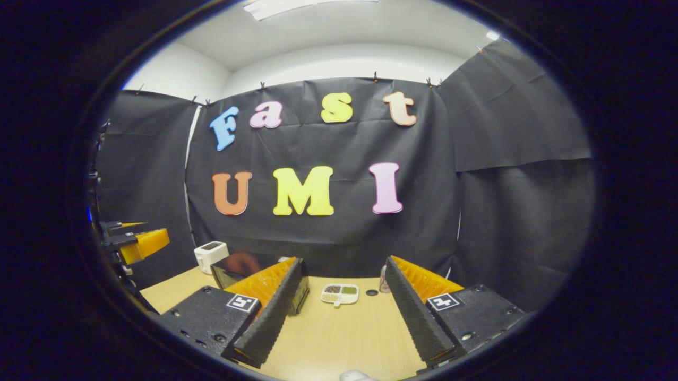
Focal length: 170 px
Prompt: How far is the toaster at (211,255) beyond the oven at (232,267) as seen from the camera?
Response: 15.8 cm

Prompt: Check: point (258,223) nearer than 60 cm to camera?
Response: No

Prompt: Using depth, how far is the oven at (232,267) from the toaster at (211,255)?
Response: 32.6 cm

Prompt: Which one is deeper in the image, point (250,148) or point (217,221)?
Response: Point (250,148)

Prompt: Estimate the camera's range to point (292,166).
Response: 92.5 cm

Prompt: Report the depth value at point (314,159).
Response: 92.1 cm

